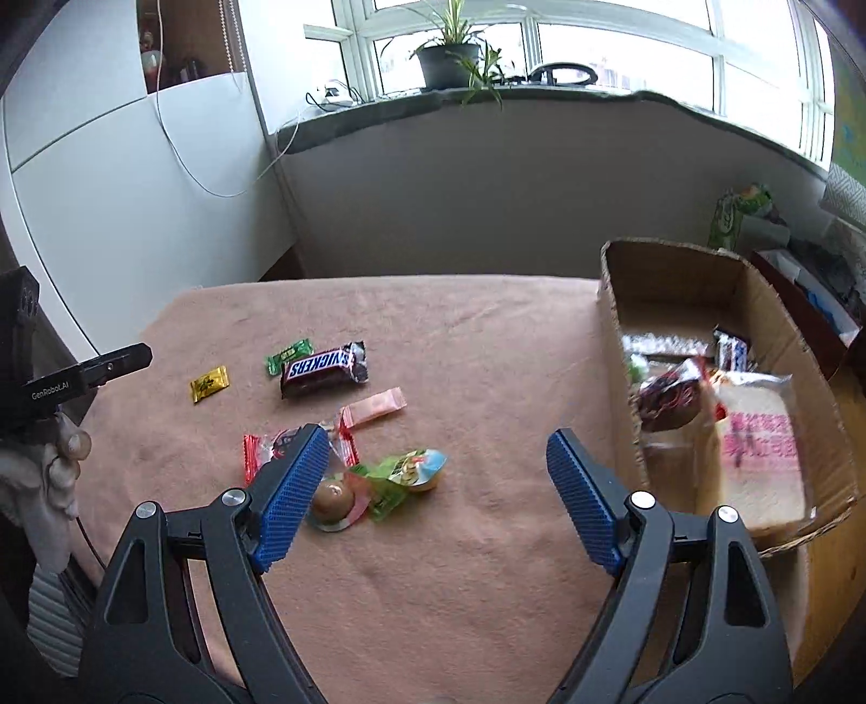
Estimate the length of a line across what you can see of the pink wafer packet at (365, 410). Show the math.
True span ~ 4.9 cm
Endpoints: (343, 420), (403, 395)
Apparent span = sqrt((403 - 343)**2 + (420 - 395)**2) = 65 px
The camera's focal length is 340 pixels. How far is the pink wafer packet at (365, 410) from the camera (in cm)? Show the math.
Depth = focal length * true span / apparent span = 340 * 4.9 / 65 = 25.6 cm
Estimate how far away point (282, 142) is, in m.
0.660
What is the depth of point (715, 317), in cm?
24.2
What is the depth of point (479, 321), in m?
0.296
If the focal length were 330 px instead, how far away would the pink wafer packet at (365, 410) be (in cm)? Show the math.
Depth = focal length * true span / apparent span = 330 * 4.9 / 65 = 24.9 cm
